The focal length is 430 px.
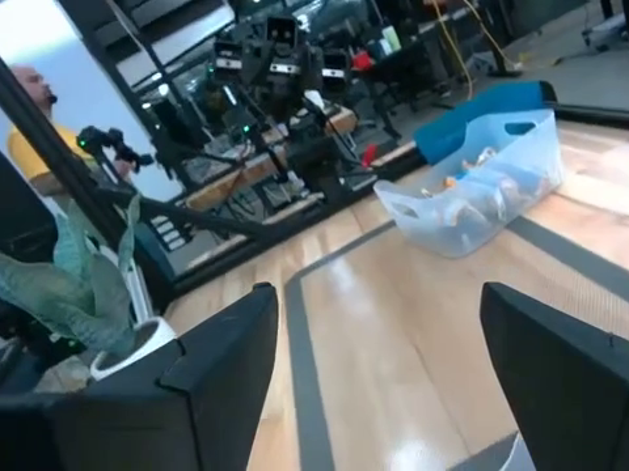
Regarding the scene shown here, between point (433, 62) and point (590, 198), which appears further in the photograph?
point (433, 62)

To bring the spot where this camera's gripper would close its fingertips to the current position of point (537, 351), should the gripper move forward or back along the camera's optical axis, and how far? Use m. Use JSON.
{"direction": "back", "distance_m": 0.030}

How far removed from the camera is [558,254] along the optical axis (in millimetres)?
374

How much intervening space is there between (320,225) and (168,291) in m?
0.306

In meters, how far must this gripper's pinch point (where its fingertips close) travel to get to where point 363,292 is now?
0.393

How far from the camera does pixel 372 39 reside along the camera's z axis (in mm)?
3952

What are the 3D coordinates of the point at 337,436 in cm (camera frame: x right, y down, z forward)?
(1.8, 15.6, 33.2)

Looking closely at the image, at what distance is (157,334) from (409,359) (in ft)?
0.978

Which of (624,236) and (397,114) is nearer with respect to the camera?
(624,236)

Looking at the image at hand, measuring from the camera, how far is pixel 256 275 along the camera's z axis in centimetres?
71.6

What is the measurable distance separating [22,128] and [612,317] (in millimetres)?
801

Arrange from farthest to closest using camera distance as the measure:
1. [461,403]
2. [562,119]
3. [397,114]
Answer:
[397,114], [562,119], [461,403]

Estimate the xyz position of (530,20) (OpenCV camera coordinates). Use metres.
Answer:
(2.639, -2.641, 4.961)

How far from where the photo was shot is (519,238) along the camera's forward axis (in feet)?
1.393

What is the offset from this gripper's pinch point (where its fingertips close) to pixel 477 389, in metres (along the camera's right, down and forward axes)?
(0.098, 0.093, 0.191)

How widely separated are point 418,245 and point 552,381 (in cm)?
45.5

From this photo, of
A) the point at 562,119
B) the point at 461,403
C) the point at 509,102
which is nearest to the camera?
the point at 461,403

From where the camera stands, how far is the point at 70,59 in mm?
3350

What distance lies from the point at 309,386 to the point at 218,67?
0.413m

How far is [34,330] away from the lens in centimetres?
81.4

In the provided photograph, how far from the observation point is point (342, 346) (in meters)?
0.428

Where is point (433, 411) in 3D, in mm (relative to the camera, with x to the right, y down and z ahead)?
(87, 128, 304)

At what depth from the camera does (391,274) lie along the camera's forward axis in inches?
19.64

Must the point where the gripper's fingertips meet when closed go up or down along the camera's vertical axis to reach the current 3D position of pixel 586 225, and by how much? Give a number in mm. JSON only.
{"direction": "up", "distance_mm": 27}

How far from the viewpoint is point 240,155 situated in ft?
6.285

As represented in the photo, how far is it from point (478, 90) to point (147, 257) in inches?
167.71
